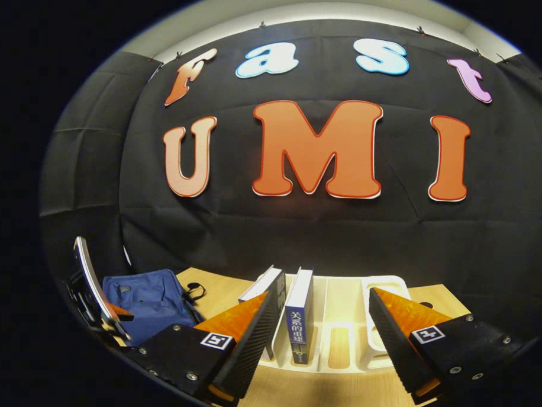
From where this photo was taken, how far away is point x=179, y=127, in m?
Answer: approximately 0.600 meters
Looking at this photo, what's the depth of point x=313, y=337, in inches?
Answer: approximately 13.6 inches
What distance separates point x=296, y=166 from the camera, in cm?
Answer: approximately 48.2 centimeters
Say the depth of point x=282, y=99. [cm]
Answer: approximately 46.6 centimeters
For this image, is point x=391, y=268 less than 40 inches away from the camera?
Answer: yes
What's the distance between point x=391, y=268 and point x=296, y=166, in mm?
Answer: approximately 461 millimeters
